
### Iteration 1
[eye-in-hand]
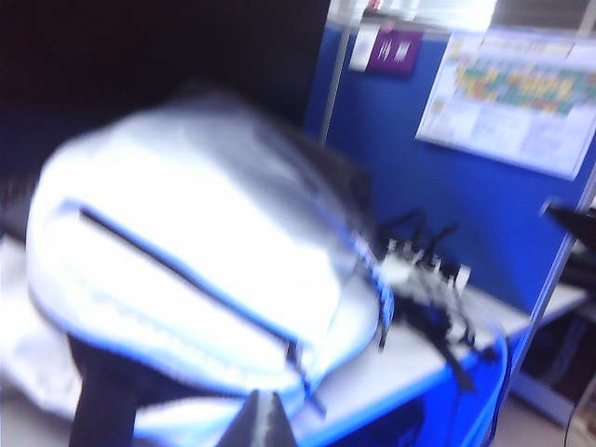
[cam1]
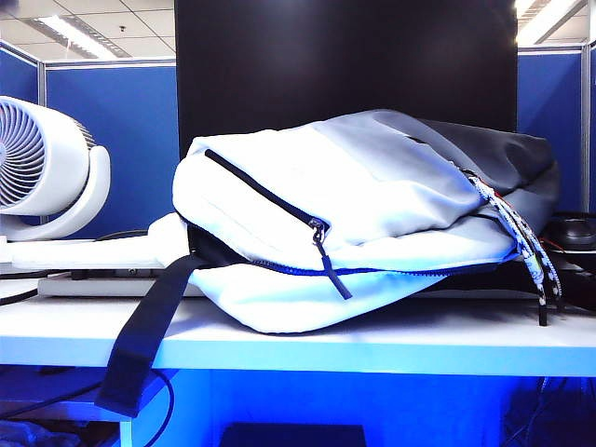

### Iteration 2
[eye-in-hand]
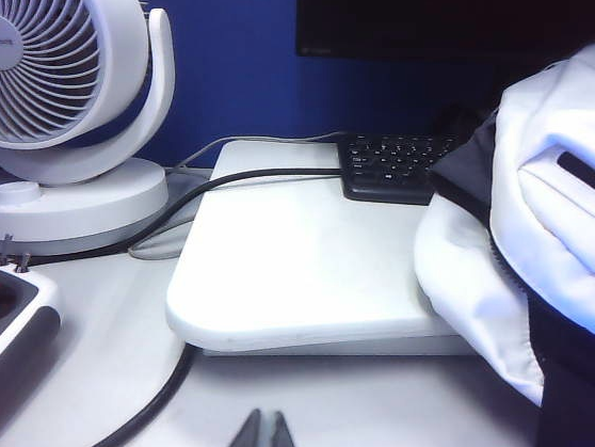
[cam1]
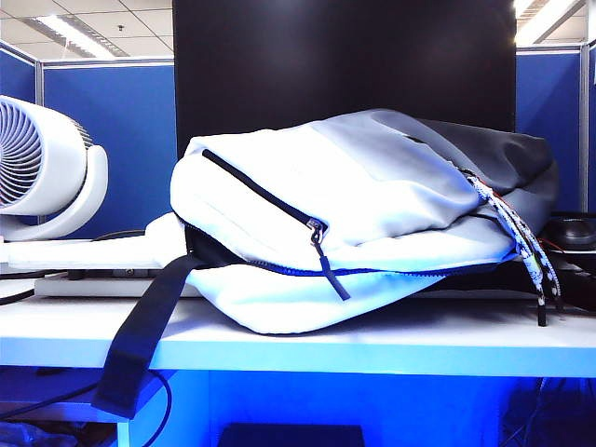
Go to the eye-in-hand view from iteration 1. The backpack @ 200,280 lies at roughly thirteen inches from the camera.
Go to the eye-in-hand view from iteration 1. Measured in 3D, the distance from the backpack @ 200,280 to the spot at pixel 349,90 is thirty-two inches.
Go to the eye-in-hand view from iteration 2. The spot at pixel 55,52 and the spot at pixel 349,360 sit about fifteen inches from each other.
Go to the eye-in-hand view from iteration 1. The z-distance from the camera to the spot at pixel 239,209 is sixteen inches.
